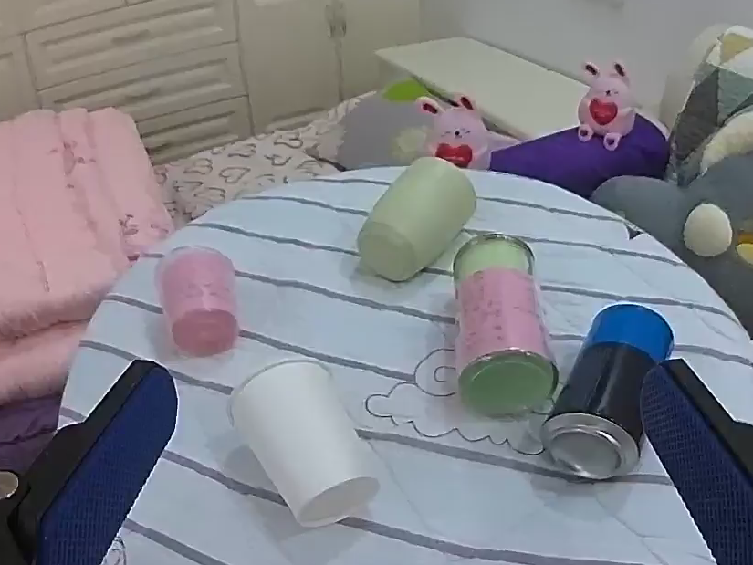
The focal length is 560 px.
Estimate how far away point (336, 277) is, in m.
0.494
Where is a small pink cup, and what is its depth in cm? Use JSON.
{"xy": [196, 300], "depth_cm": 39.5}
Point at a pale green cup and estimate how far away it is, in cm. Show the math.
Location: (415, 218)
Edges: (382, 278), (452, 163)
Apparent span = √((452 − 382)² + (278 − 163)²) = 135 px
True span ≈ 12.3 cm
Depth = focal length × true span ÷ apparent span = 560 × 12.3 ÷ 135 = 51.0 cm
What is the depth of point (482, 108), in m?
1.458
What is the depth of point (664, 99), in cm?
110.5
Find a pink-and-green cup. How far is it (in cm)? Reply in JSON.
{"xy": [502, 328], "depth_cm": 35.1}
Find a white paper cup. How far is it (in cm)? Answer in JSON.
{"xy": [304, 446], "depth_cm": 28.3}
